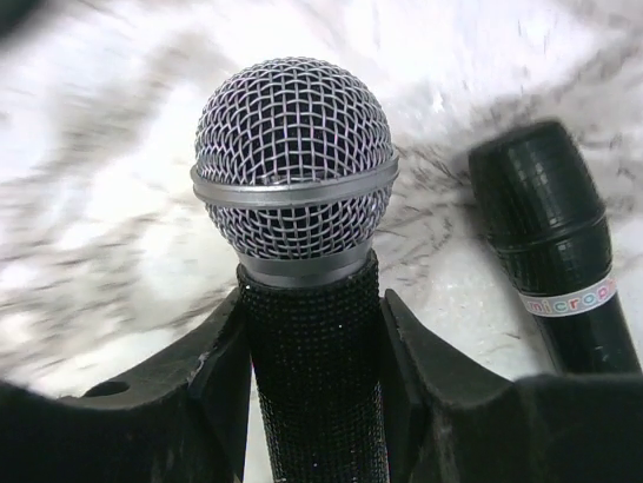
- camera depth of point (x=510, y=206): 16.5 cm
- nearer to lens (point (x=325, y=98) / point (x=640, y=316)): point (x=325, y=98)
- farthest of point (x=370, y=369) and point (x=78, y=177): point (x=78, y=177)
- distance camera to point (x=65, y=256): 22.3 cm
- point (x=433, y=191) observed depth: 20.4 cm
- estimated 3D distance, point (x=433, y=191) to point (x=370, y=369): 10.5 cm
